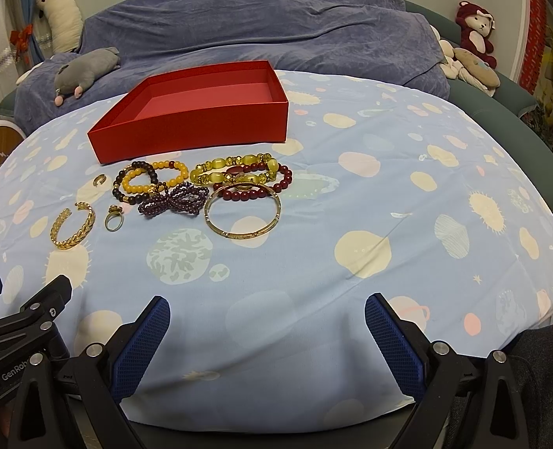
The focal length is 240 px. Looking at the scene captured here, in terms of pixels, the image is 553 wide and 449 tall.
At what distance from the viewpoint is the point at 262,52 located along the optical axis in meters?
0.818

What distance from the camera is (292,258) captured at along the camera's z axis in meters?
0.169

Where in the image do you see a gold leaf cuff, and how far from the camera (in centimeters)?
(73, 224), 18.5 centimeters

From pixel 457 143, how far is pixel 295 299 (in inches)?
15.13

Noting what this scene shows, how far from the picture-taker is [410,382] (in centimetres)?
6.2

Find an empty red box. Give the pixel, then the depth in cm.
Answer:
(196, 128), 23.7 cm

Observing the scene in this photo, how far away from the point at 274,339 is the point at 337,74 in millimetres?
1004

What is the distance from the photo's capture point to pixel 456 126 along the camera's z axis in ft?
1.192

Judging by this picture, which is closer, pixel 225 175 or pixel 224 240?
pixel 224 240

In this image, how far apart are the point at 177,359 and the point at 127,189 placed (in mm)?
174

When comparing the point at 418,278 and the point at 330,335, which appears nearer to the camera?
the point at 330,335

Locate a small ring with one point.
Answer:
(100, 180)

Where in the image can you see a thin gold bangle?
[243,216]

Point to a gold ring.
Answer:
[113,220]

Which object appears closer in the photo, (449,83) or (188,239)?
(188,239)

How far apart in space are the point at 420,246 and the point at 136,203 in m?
0.256

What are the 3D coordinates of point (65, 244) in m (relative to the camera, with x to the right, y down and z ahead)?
(-0.202, 0.017, 0.168)

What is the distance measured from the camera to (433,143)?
0.966 feet

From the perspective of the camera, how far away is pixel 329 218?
194 mm

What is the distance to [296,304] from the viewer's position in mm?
146

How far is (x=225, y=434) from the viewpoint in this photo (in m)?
0.095

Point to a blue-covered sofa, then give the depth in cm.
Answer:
(247, 27), 95.1 cm

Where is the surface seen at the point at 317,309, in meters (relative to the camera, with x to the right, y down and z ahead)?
(0.026, 0.053, 0.144)
